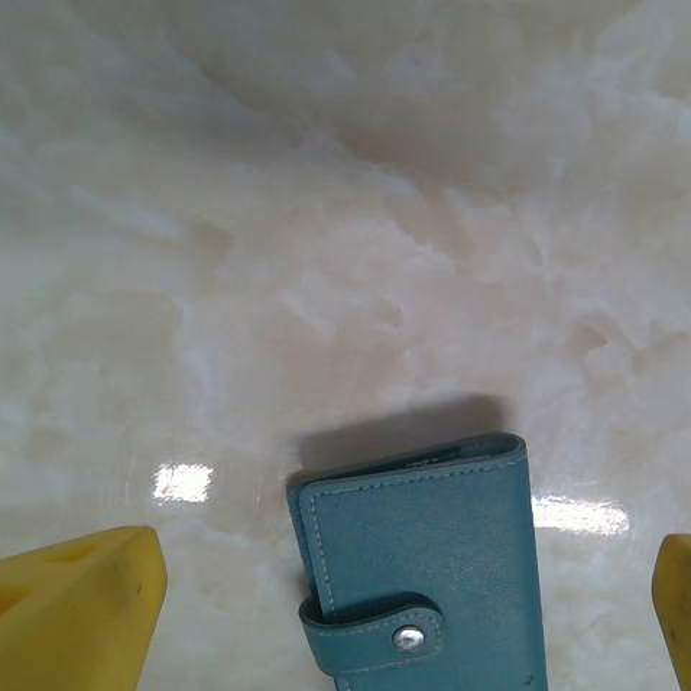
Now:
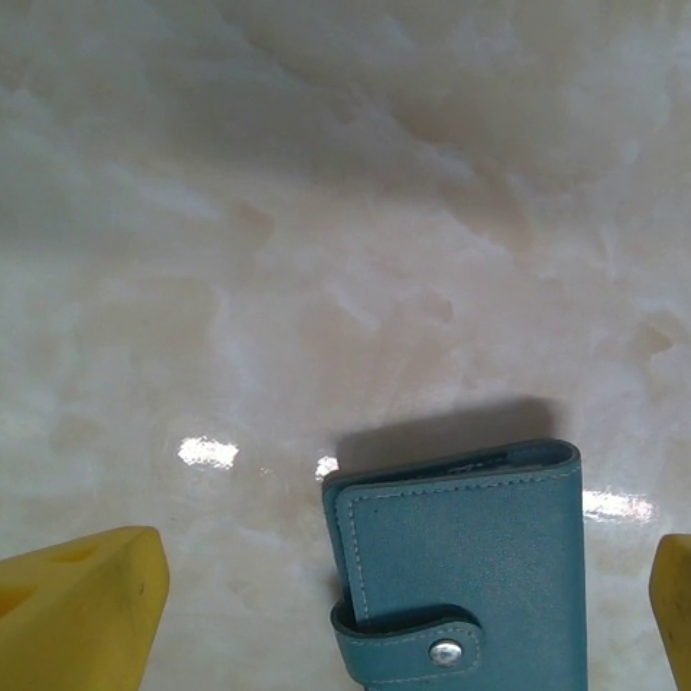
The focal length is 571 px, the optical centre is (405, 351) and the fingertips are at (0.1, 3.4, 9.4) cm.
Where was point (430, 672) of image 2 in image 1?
[394, 659]
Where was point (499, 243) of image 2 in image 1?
[442, 252]
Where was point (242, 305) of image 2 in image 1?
[204, 317]
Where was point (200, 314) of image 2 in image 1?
[164, 326]
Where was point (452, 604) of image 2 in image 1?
[412, 591]
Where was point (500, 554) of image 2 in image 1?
[456, 541]
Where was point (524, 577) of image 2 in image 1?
[479, 563]
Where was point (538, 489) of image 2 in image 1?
[487, 478]
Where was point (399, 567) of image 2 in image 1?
[361, 558]
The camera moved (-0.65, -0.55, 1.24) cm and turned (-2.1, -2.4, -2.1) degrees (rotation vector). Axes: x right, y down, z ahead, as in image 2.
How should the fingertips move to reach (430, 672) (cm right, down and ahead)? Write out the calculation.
In image 1: (394, 659)
Lens distortion: small
Corrected for the turn = (394, 659) rotated by (2.1, 2.4, 2.1) degrees = (407, 632)
Disparity in y = 632 - 672 = -40 px
Pixels from centre = 632 - 351 = 281 px
Depth = (focal length * move down - pixels from centre * move ahead) / disparity = (571 * (-0.55) - 281 * 1.24) / (-40) = (-314.05 - 348.44) / (-40) = -662.49 / (-40) = 16.6 cm
Right of the camera = (x - centre x) * depth / focal length = (430 - 405) * 16.6 / 571 = 0.7 cm
Down from the camera = (y - centre y) * depth / focal length = (672 - 351) * 16.6 / 571 = 9.3 cm
Offset = (right, down, depth) - fingertips = (0.7, 9.3, 16.6) - (0.1, 3.4, 9.4) = (0.6, 5.9, 7.2) cm
Between the fingers? no
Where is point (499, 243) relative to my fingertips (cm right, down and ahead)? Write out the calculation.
In image 1: (442, 252)
Lens distortion: small
Corrected for the turn = (442, 252) rotated by (2.1, 2.4, 2.1) degrees = (470, 232)
Disparity in x = 470 - 499 = -29 px
Pixels from centre = 470 - 405 = 65 px
Depth = (focal length * move right - pixels from centre * move ahead) / disparity = (571 * (-0.65) - 65 * 1.24) / (-29) = (-371.15 - 80.6) / (-29) = -451.75 / (-29) = 15.6 cm
Right of the camera = (x - centre x) * depth / focal length = (499 - 405) * 15.6 / 571 = 2.6 cm
Down from the camera = (y - centre y) * depth / focal length = (243 - 351) * 15.6 / 571 = -3.0 cm
Offset = (right, down, depth) - fingertips = (2.6, -3.0, 15.6) - (0.1, 3.4, 9.4) = (2.5, -6.4, 6.2) cm
Between the fingers? no
